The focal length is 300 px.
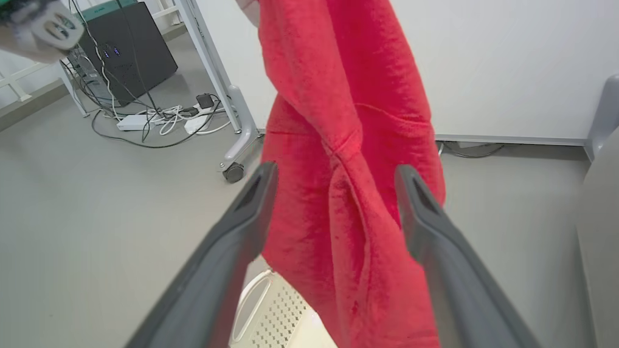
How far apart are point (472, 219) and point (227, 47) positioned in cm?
77.2

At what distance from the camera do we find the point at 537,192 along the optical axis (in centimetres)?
62.3

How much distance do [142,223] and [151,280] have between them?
0.230m

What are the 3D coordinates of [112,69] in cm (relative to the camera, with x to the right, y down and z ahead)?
(-106.0, -56.4, 163.9)

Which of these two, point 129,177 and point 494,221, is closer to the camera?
point 494,221

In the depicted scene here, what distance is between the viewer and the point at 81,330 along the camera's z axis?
689mm

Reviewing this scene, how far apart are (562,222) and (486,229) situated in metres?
0.153

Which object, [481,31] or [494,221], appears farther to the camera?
[494,221]

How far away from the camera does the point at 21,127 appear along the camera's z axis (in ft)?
6.372

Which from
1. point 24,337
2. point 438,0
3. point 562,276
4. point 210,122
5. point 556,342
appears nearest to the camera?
point 556,342

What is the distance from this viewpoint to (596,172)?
0.378 m

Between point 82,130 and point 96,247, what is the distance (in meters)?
1.019

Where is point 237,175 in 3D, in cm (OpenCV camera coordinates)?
(-22.0, 0.1, 94.1)

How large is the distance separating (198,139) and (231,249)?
123.1 cm

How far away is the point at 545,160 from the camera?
0.680m

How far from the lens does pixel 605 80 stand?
0.503 meters

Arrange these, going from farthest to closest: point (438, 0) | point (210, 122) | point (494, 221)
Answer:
point (210, 122)
point (494, 221)
point (438, 0)

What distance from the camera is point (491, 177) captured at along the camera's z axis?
0.693 metres

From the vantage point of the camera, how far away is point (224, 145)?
1139 mm

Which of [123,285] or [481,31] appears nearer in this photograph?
[481,31]

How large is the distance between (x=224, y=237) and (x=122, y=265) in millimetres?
885

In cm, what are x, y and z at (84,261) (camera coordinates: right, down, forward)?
(-60.6, 23.5, 85.2)

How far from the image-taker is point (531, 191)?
2.064 feet
